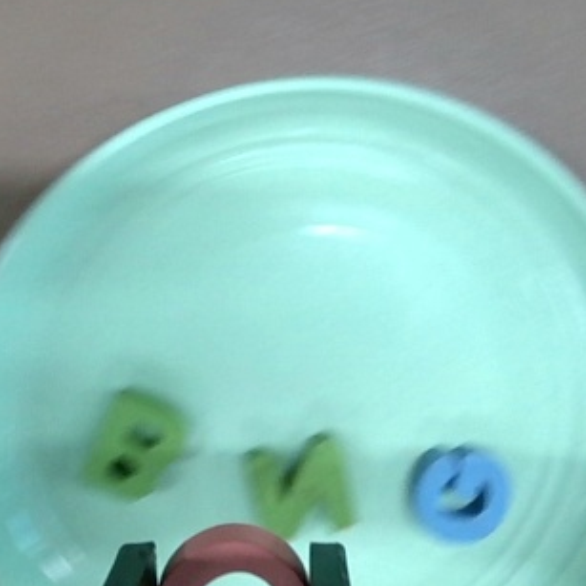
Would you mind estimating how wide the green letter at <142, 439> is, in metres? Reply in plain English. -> In reality, the green letter at <142, 439> is 0.02 metres wide.
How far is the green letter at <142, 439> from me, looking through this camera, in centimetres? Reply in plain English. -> In this image, the depth of the green letter at <142, 439> is roughly 22 centimetres.
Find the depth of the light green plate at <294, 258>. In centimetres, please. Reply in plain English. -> Looking through the camera, the light green plate at <294, 258> is about 21 centimetres away.
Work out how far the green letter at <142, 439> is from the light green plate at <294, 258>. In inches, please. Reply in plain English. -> The distance from the green letter at <142, 439> to the light green plate at <294, 258> is 3 inches.
